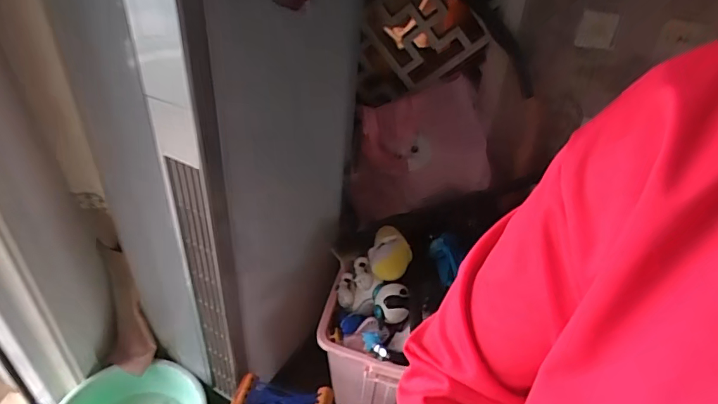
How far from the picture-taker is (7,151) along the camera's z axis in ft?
3.03

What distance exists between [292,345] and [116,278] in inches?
18.25

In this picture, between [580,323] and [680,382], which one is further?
[580,323]

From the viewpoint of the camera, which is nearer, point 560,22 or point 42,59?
point 42,59

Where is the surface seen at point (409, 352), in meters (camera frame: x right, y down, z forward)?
(0.036, 0.108, 0.333)

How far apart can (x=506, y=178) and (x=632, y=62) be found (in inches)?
15.74

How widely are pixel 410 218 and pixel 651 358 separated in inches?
38.50

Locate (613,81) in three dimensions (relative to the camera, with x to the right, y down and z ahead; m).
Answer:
(0.617, -0.293, 1.129)

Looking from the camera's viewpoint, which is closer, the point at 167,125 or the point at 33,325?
the point at 167,125

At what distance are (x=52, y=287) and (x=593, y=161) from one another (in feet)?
3.98

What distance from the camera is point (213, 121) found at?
2.747 feet

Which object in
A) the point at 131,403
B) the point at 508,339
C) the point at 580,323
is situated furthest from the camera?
the point at 131,403

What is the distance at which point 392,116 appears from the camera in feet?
3.51

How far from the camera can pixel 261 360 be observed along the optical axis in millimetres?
1128

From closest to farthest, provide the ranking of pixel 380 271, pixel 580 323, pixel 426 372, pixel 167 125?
pixel 580 323
pixel 426 372
pixel 167 125
pixel 380 271

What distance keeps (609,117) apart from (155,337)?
1.21 m

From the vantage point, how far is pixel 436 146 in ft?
4.05

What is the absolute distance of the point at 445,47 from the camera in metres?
1.12

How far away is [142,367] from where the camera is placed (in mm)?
1183

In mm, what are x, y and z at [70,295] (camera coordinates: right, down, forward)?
(-687, 222, 1108)

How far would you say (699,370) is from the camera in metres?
0.18

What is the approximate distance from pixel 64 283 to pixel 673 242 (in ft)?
4.05

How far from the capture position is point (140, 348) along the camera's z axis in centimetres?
117.7
